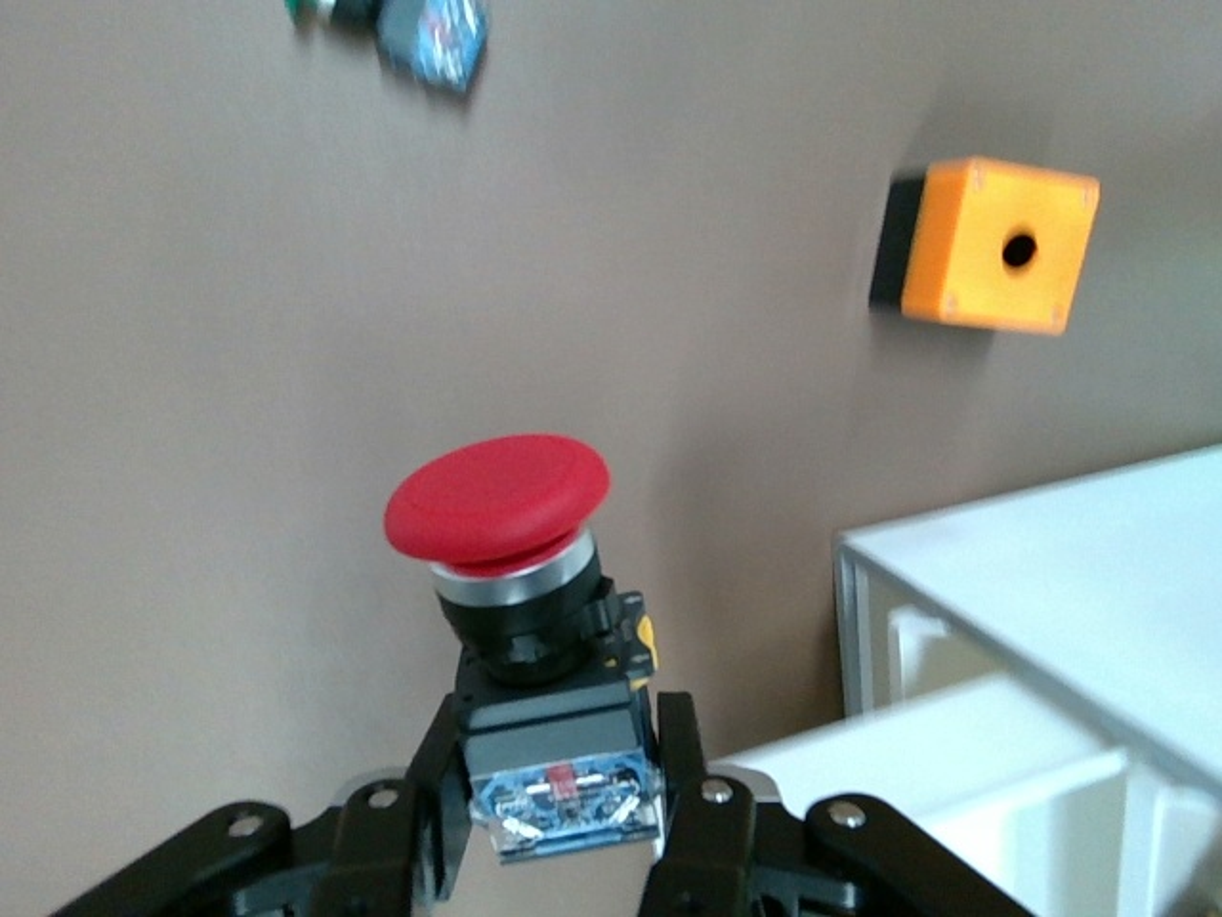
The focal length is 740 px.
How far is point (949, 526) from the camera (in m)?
0.445
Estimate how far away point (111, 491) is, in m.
0.354
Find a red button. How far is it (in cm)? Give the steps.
Position in the image: (493, 507)
Opposite edges: (394, 544), (606, 467)
Span in pixels = √((606 − 394)² + (544 − 467)²) = 226 px
True span ≈ 4.2 cm
Distance = focal length × true span / span in pixels = 740 × 4.2 / 226 = 13.8 cm
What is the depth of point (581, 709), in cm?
13.8
